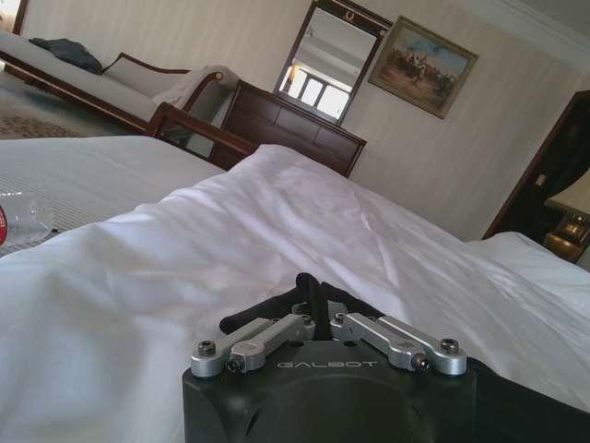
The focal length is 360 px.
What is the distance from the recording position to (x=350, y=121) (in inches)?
134.62

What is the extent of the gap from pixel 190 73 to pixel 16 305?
10.688ft

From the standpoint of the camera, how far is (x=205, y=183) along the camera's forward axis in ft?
1.718

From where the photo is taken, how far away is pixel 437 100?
334.5cm

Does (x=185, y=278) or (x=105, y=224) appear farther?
(x=105, y=224)

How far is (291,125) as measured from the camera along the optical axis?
3.010 metres

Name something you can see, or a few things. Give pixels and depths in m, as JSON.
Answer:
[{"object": "bottle", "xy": [18, 221], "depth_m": 0.431}]

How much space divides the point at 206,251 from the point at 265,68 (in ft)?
11.062

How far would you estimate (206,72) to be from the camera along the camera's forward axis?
2695mm

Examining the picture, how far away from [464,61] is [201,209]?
3.617 m

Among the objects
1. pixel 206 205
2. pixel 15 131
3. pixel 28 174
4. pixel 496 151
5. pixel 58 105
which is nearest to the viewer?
pixel 206 205

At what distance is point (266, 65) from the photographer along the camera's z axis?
3.318 m

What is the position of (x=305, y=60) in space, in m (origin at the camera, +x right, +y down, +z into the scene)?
(0.079, -1.504, 3.276)

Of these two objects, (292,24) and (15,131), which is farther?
(292,24)

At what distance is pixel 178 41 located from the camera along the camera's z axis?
328.5 centimetres

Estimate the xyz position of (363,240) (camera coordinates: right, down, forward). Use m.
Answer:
(0.101, 0.020, 0.552)

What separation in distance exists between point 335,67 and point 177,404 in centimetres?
350.2

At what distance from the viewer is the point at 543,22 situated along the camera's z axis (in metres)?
3.154
